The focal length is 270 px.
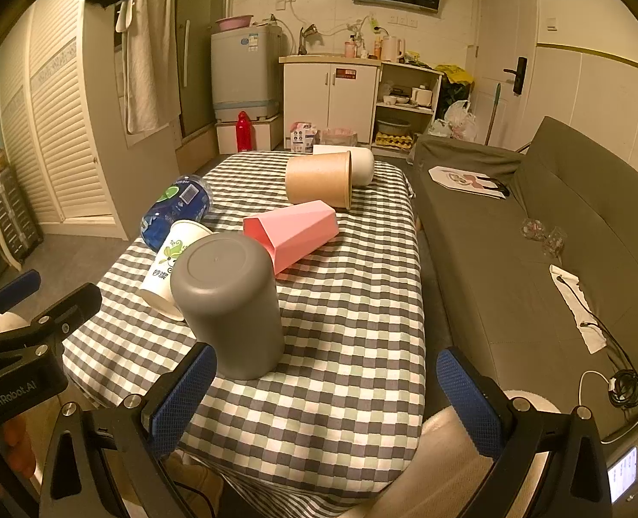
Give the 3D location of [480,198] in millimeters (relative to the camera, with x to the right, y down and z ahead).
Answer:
(637, -249, 899)

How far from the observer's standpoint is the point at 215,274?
144mm

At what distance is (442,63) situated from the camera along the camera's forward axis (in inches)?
64.93

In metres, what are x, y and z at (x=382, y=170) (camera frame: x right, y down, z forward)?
(0.130, -0.185, 0.520)

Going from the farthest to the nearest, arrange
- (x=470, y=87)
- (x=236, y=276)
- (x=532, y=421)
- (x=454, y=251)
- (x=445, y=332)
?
(x=470, y=87)
(x=445, y=332)
(x=454, y=251)
(x=236, y=276)
(x=532, y=421)

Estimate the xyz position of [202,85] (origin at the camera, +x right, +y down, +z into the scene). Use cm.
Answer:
(-89.7, -132.9, 156.1)

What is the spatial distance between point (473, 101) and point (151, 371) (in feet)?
7.826

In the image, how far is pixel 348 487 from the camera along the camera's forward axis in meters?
0.130

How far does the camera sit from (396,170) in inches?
20.48

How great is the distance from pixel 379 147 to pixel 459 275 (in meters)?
1.634

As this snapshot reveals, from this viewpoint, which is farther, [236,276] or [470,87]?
[470,87]

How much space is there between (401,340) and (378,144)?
201.8 centimetres

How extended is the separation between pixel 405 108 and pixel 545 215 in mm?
1454

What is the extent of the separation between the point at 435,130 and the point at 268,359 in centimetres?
213.0

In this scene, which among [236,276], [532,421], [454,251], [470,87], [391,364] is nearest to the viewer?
[532,421]

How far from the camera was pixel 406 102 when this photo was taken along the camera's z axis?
1796 mm

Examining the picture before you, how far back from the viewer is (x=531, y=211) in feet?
2.691

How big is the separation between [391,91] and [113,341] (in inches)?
90.09

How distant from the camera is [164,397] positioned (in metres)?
0.064

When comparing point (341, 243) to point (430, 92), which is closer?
point (341, 243)

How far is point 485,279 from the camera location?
57.3 cm

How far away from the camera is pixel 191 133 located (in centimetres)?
163.0

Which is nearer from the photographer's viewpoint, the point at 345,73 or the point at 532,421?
the point at 532,421
